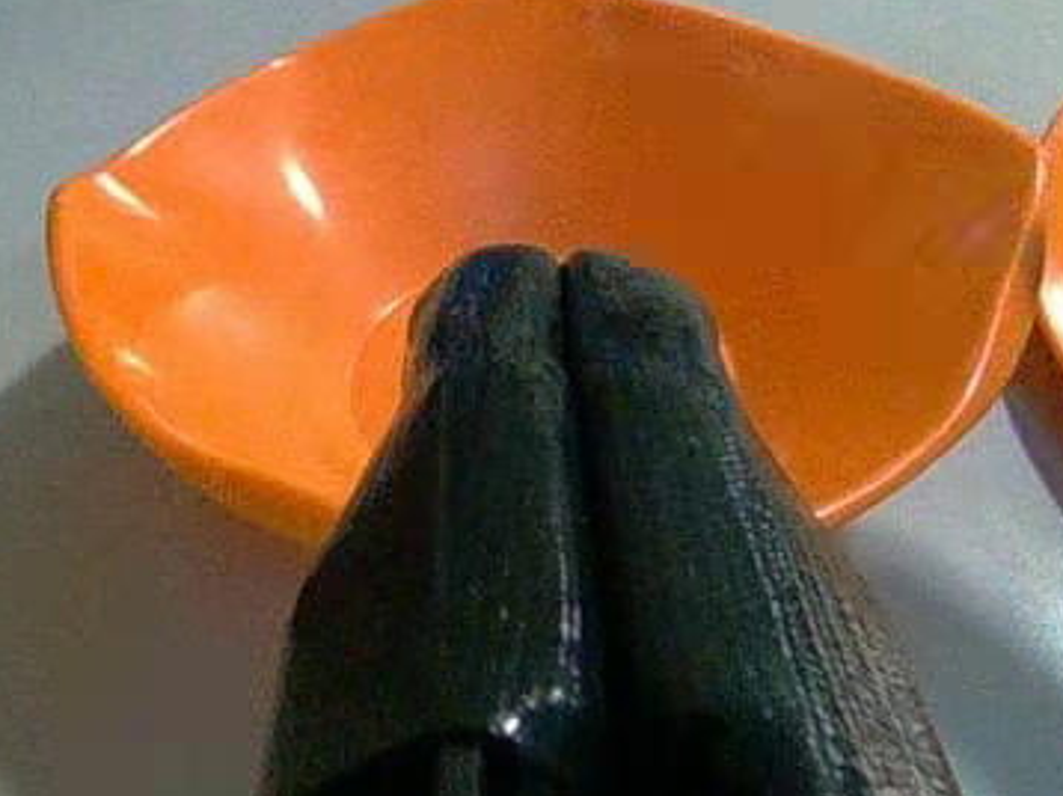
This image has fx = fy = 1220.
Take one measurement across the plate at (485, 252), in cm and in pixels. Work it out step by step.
Actual size ≈ 20.0 cm
Opposite edges: (55, 270), (1038, 231)
Size in the image = √((1038 − 55)² + (270 − 231)²) = 984 px
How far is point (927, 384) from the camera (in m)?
0.23
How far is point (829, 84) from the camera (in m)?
0.29
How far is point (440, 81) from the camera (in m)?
0.31
